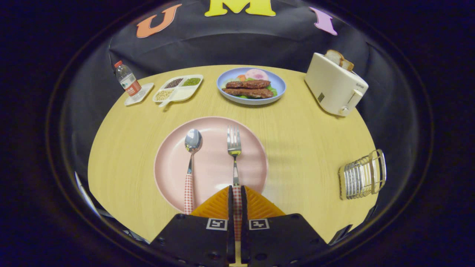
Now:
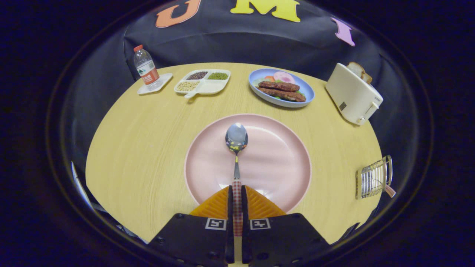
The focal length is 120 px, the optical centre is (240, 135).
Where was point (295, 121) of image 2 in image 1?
[262, 118]
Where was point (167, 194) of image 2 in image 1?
[147, 190]
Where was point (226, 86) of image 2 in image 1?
[197, 90]
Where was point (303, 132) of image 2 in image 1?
[270, 130]
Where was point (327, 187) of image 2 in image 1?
[297, 187]
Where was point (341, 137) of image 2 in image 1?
[319, 131]
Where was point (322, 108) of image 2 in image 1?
[297, 102]
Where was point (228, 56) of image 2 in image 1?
[205, 59]
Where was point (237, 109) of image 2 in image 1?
[203, 113]
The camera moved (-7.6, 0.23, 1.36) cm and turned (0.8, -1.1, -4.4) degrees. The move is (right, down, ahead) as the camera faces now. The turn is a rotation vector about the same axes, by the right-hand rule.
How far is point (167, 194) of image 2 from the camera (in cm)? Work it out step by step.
In image 1: (147, 190)
Lens distortion: too large to triangulate
Depth ≈ 15.6 cm
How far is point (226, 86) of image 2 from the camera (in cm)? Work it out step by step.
In image 1: (197, 90)
Lens distortion: too large to triangulate
Depth ≈ 33.8 cm
